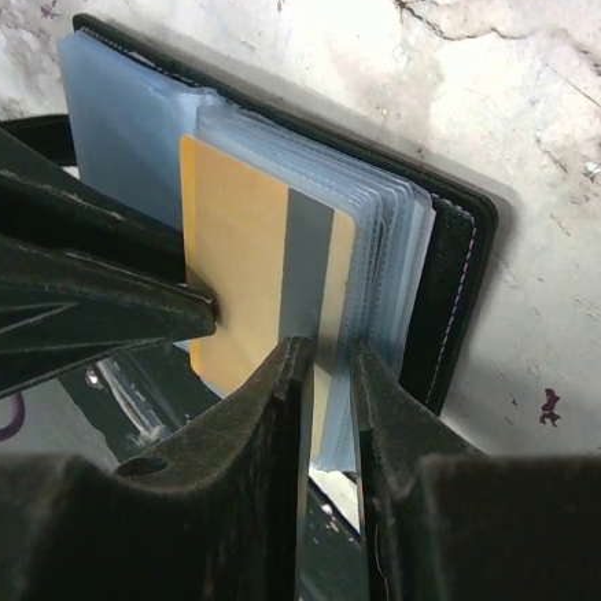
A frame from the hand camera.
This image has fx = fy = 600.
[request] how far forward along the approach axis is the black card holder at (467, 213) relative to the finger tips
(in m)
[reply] approximately 0.006 metres
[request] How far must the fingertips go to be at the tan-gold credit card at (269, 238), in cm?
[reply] approximately 3.2 centimetres
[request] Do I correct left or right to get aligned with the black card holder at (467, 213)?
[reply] right
